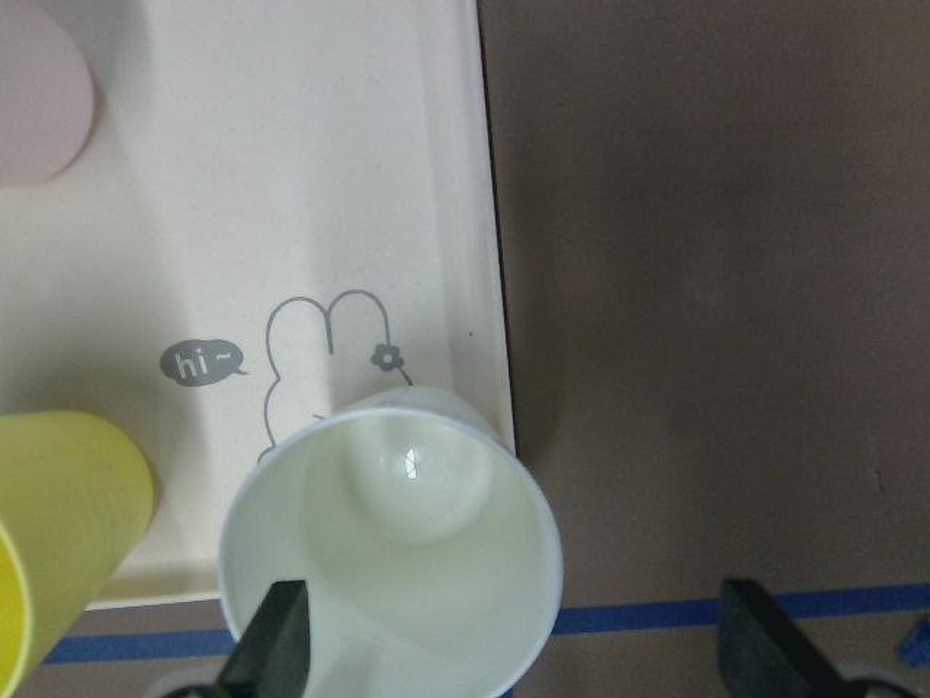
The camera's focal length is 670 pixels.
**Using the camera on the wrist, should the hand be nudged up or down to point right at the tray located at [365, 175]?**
Up

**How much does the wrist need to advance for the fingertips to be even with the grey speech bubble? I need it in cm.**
7.3 cm

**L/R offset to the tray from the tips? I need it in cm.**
4.7 cm left

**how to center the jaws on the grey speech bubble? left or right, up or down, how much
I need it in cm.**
10.4 cm left, then 4.6 cm up

